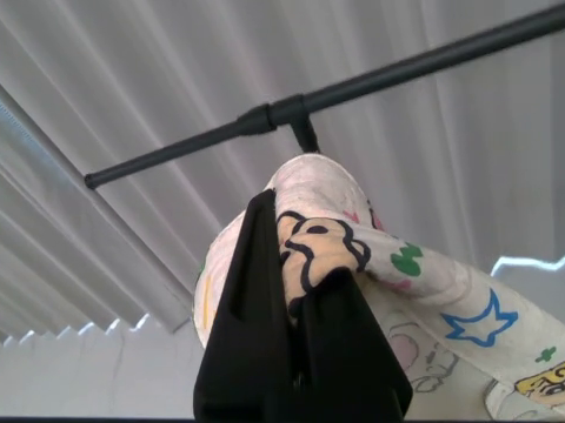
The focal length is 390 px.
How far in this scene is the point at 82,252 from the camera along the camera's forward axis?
1507mm

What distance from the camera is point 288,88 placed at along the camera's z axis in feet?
3.45

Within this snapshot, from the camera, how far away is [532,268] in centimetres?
139.4

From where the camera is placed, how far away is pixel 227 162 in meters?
1.24

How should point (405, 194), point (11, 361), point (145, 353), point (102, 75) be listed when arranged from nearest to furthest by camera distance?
point (102, 75) < point (405, 194) < point (145, 353) < point (11, 361)

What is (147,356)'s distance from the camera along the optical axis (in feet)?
5.68

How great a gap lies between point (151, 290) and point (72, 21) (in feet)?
3.71

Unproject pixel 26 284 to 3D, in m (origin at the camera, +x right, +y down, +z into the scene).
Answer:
(-1.291, 0.373, 1.795)

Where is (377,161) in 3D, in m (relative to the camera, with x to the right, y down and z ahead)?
(0.281, -0.150, 1.194)

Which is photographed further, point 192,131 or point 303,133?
point 192,131

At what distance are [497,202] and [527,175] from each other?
125 millimetres

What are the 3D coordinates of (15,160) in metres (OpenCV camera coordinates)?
(-0.942, -0.181, 1.257)

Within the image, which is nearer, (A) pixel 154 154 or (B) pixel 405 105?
(A) pixel 154 154

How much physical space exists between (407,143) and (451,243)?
1.492 feet

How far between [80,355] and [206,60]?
1692 millimetres

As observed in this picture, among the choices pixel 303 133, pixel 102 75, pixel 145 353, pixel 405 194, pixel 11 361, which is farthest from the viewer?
pixel 11 361

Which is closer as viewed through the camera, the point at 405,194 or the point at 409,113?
the point at 409,113

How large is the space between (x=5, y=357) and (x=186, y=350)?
132.9 centimetres

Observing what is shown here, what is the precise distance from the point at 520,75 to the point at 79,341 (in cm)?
221.0

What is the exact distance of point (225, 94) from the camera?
108.0cm

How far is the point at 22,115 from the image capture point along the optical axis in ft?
3.79

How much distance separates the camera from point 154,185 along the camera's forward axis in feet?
4.20

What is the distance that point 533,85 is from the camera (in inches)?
39.25
